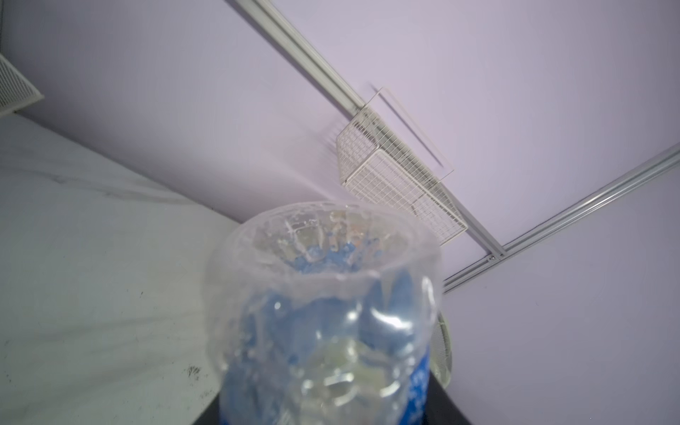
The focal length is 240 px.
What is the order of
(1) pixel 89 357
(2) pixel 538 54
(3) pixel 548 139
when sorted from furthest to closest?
(3) pixel 548 139, (2) pixel 538 54, (1) pixel 89 357

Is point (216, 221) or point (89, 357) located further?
point (216, 221)

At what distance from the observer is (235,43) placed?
0.395m

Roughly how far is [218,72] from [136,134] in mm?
212

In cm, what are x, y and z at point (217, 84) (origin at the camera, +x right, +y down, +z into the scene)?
(-20.9, -21.0, 43.1)

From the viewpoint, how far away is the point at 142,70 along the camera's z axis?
0.408 meters

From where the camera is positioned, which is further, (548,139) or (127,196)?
(548,139)

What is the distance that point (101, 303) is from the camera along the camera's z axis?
34.1 centimetres

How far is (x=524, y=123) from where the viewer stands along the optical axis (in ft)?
1.708

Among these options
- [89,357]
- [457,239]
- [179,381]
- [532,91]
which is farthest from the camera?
[457,239]

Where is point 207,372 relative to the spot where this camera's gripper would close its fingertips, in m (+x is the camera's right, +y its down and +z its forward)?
(-0.200, 0.192, 0.286)

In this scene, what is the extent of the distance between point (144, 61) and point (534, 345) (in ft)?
3.551

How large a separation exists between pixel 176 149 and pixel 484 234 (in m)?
0.838

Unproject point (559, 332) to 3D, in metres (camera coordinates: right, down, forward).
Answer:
(0.601, 0.307, 0.634)

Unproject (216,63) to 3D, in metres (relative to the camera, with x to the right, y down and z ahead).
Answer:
(-0.201, -0.233, 0.411)

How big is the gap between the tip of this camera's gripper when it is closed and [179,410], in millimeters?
384

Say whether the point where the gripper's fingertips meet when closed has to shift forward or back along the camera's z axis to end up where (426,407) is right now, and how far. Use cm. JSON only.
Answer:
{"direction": "back", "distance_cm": 4.3}

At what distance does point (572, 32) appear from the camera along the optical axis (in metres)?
0.421

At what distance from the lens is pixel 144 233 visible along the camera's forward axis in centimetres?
43.6

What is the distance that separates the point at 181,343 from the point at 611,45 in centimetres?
89.5

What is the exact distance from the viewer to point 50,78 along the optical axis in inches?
15.84

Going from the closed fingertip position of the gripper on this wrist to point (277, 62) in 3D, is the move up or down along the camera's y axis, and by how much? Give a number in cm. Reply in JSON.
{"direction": "up", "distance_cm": 29.0}

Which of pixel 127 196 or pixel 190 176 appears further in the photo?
pixel 190 176

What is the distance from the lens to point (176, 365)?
359 mm

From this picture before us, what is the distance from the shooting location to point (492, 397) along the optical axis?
678 millimetres

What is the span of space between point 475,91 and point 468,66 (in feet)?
0.170

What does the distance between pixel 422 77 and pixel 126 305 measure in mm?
607
